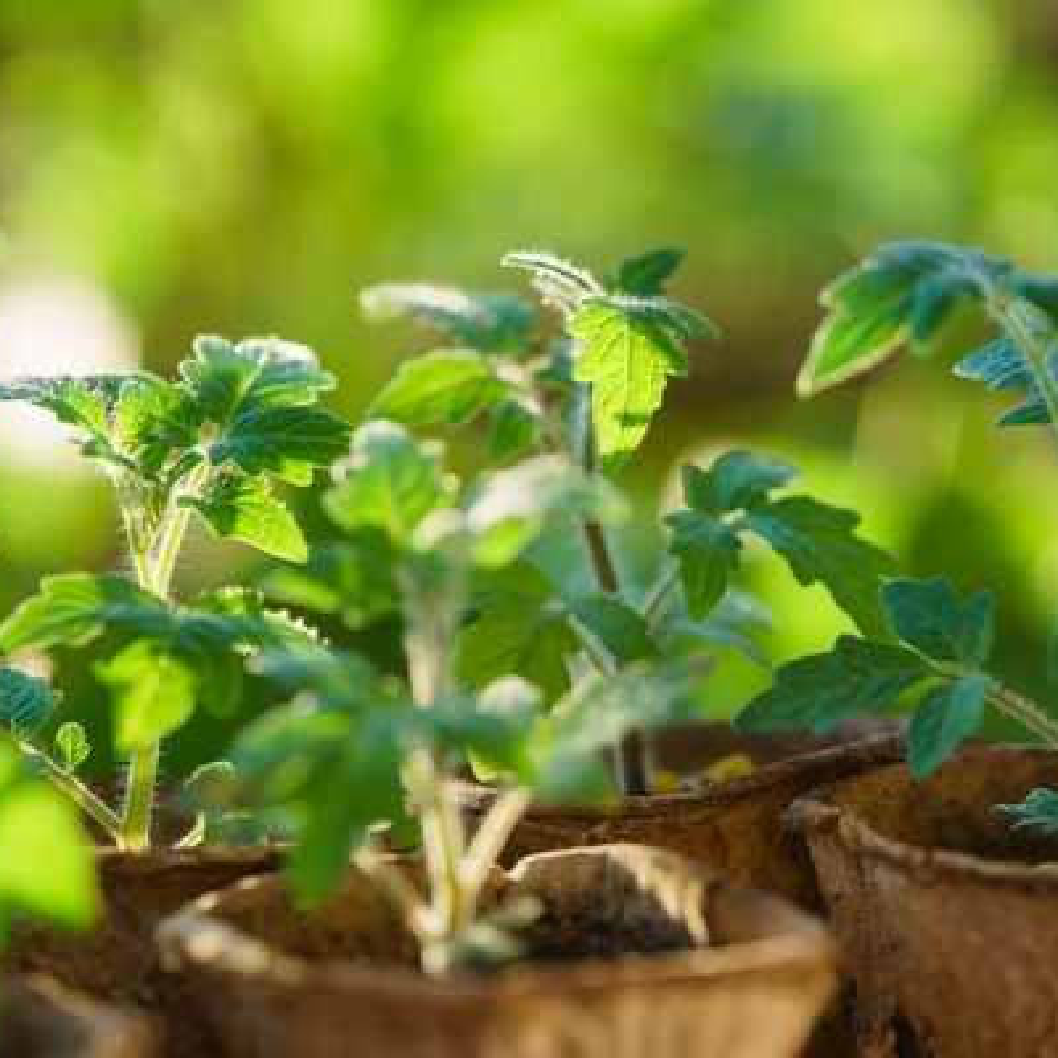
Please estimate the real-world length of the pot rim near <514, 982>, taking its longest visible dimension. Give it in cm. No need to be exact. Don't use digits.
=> eight centimetres
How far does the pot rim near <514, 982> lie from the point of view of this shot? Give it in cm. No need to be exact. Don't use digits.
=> twenty-nine centimetres
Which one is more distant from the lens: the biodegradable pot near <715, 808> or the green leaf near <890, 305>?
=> the biodegradable pot
